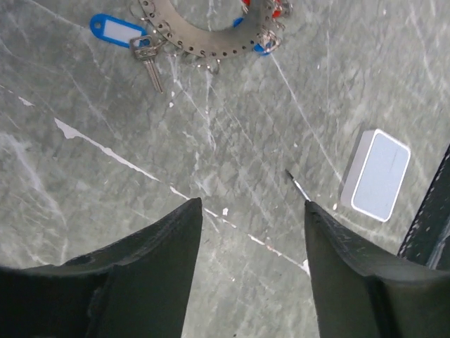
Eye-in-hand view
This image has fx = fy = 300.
Which side edge of the image, left or right, would the blue tag at 111,29 reach first if pushed sideways along the shortest route out?
(A) left
(B) right
A

Where would you grab the blue tag at 111,29, its left or right side, to pull it in toward the middle of the image?
(A) right
(B) left
A

